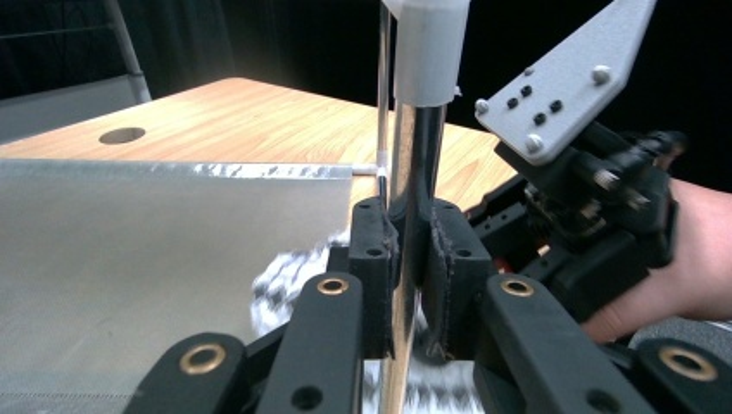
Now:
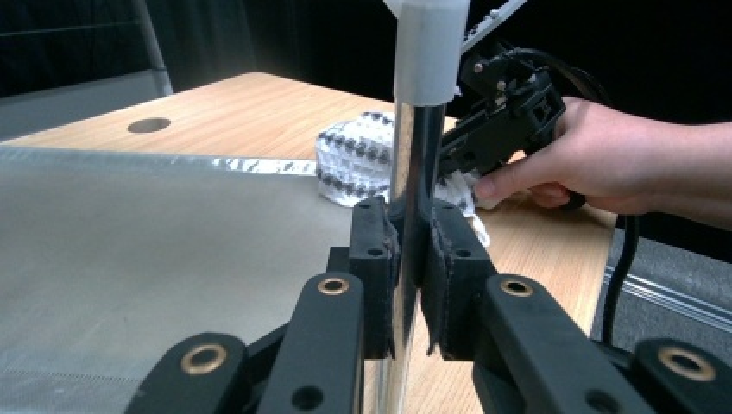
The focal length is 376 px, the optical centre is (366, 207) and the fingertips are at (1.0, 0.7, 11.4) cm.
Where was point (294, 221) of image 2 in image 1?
[284, 226]
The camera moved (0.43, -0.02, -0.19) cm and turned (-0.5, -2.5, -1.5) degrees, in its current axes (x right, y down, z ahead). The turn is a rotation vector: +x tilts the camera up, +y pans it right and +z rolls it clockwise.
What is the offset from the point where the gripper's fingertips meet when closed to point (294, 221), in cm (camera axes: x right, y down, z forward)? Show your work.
Match in image 1: (284, 226)
Lens distortion: small
Corrected for the turn = (284, 226) rotated by (0.5, 2.5, 1.5) degrees = (301, 221)
Parallax in x = 301 − 294 = 7 px, too small to triangulate
Estimated depth ≈ 31.3 cm
Right of the camera = (x − centre x) × depth ÷ focal length = (294 − 366) × 31.3 ÷ 376 = -6.0 cm
Down from the camera = (y − centre y) × depth ÷ focal length = (221 − 207) × 31.3 ÷ 376 = 1.2 cm
From the fingertips = (right, down, depth) − fingertips = (-6.0, 1.2, 31.3) − (1.0, 0.7, 11.4) = (-7.0, 0.5, 19.9) cm
Between the fingers? no
